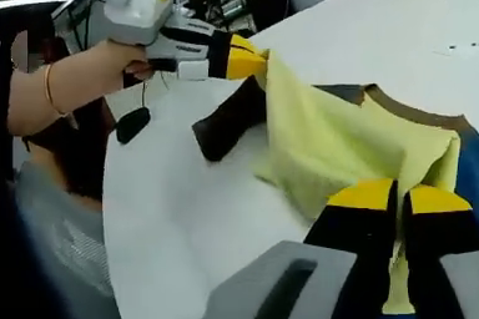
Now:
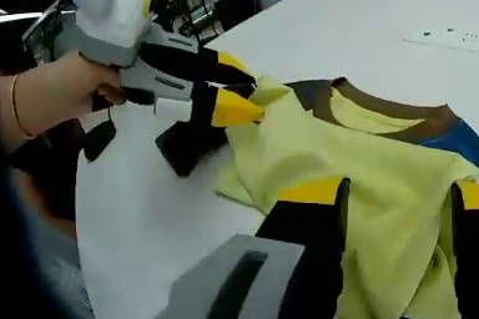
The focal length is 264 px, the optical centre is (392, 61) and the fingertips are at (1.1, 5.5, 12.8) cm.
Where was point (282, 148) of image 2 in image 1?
[315, 145]
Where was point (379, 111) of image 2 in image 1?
[404, 117]
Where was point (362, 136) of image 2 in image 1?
[387, 139]
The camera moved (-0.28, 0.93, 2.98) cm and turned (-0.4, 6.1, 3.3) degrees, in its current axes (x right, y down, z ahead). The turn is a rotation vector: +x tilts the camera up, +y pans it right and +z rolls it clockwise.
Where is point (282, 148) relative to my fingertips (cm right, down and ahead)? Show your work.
Same point in image 1: (315, 145)
Lens distortion: too large to triangulate
Depth by eye ≈ 16.6 cm
Right of the camera ≈ -7.7 cm
Down from the camera ≈ 6.1 cm
From the fingertips = (right, down, depth) − fingertips = (-7.7, 6.1, 16.6) − (1.1, 5.5, 12.8) = (-8.8, 0.6, 3.8) cm
If I closed now, would that point be between the fingertips? no
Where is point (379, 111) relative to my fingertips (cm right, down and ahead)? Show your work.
Same point in image 1: (404, 117)
Lens distortion: small
Corrected for the turn = (404, 117) rotated by (0.4, -6.1, -3.3) degrees = (379, 115)
Shift in y = 115 − 111 = 4 px, too small to triangulate
Depth by eye ≈ 24.1 cm
Right of the camera = (x − centre x) × depth ÷ focal length = (379 − 392) × 24.1 ÷ 264 = -1.2 cm
Down from the camera = (y − centre y) × depth ÷ focal length = (111 − 61) × 24.1 ÷ 264 = 4.6 cm
From the fingertips = (right, down, depth) − fingertips = (-1.2, 4.6, 24.1) − (1.1, 5.5, 12.8) = (-2.3, -0.9, 11.3) cm
If I closed now, would that point be between the fingertips? no
